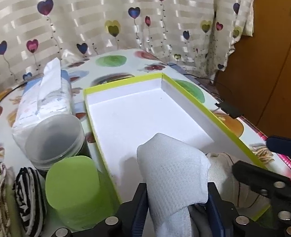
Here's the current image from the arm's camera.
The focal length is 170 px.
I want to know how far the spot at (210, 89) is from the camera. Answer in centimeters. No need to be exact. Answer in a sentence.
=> Seen from the camera, the spot at (210, 89) lies at a depth of 73 centimeters.
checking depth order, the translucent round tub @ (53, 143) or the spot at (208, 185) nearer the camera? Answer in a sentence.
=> Checking the translucent round tub @ (53, 143) against the spot at (208, 185), the one with less depth is the spot at (208, 185).
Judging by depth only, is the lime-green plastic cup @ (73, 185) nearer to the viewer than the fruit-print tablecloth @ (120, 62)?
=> Yes
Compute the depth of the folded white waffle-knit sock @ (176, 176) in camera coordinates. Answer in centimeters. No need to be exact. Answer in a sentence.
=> From the viewpoint of this photo, the folded white waffle-knit sock @ (176, 176) is 9 centimeters away.
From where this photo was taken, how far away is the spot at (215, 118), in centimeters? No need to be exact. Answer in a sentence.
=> From the viewpoint of this photo, the spot at (215, 118) is 22 centimeters away.
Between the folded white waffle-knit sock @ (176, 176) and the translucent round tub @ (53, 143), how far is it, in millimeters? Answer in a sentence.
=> As the crow flies, the translucent round tub @ (53, 143) to the folded white waffle-knit sock @ (176, 176) is 124 millimeters.
